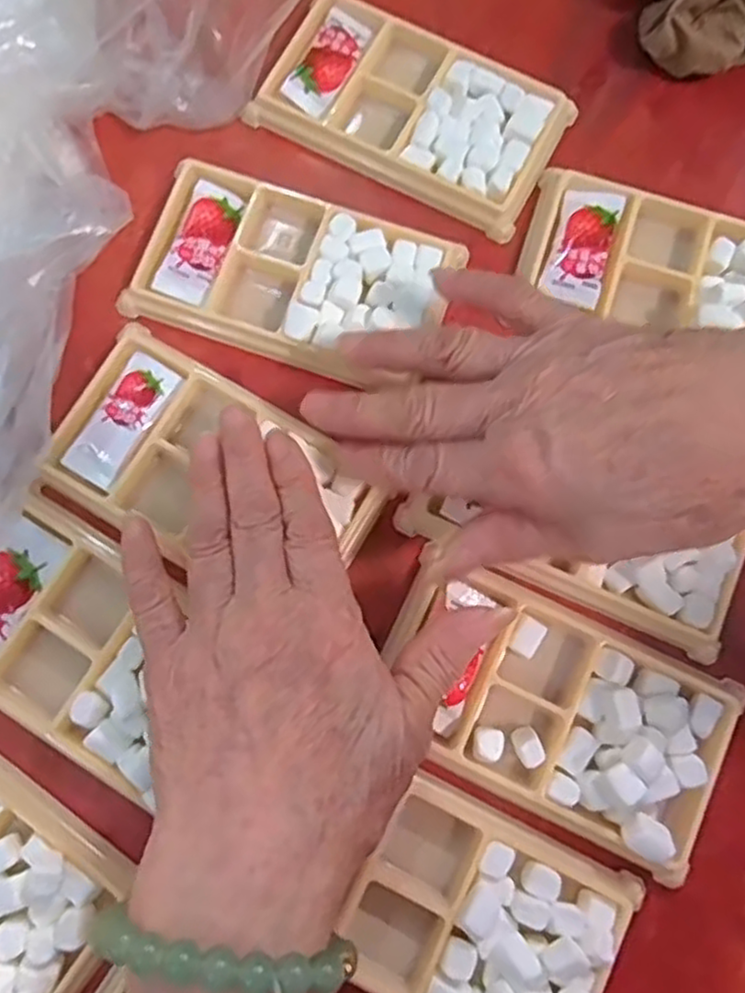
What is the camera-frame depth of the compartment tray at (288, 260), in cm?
31.0
